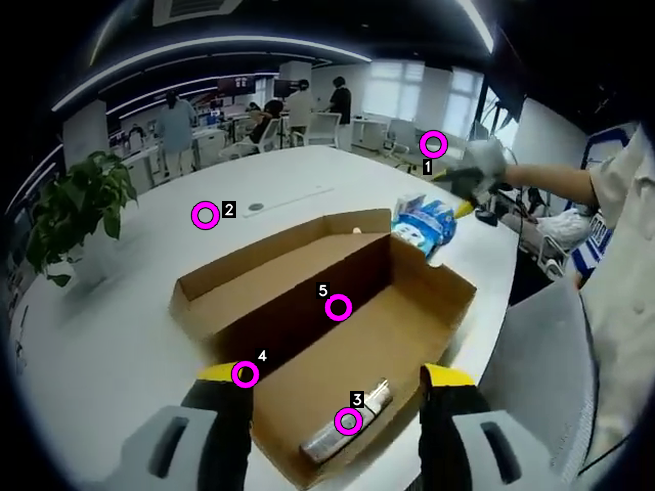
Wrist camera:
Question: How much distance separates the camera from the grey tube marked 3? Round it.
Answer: 17 cm

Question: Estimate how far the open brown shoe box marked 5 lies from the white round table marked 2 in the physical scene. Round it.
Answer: 44 cm

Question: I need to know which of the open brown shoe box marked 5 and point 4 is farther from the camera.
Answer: The open brown shoe box marked 5

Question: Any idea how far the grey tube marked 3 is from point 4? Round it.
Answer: 13 cm

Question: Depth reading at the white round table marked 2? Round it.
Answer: 48 cm

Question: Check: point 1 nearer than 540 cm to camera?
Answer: Yes

